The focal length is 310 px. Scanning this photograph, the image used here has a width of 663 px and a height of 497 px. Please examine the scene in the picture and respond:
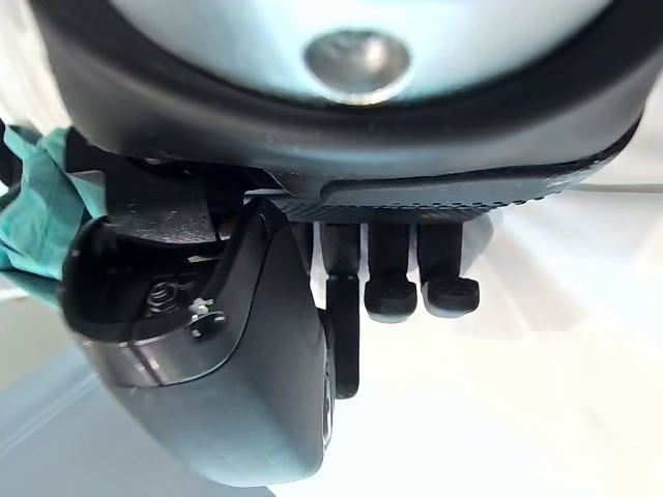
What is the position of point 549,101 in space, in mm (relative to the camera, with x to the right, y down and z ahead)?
(32, -23, 48)

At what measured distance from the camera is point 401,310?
0.119 metres

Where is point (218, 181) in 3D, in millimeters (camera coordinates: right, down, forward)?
(-22, -13, 58)

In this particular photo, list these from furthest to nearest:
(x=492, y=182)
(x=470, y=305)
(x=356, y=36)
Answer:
(x=470, y=305), (x=492, y=182), (x=356, y=36)

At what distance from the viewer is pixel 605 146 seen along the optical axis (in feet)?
0.186

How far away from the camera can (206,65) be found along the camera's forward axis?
0.044 m

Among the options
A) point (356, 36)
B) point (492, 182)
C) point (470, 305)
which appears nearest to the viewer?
point (356, 36)

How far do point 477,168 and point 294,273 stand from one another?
0.140 ft

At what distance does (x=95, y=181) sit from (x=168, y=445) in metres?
0.055

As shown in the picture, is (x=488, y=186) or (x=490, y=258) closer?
(x=488, y=186)

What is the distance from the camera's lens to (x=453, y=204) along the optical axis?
8.2cm

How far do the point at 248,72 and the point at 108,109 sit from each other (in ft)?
0.069

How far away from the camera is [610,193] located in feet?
0.356

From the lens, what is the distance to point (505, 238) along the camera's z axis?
0.433ft

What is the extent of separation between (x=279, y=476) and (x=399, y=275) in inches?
3.17

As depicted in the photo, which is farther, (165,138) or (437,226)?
(437,226)

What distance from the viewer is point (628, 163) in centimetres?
10.1

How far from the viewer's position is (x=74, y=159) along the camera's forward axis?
65 mm

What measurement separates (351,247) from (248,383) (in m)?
0.084

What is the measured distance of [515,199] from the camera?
2.88 inches

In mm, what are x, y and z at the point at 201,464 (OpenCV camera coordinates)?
(-28, 43, 64)

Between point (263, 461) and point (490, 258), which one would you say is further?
point (490, 258)

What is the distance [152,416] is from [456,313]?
101mm
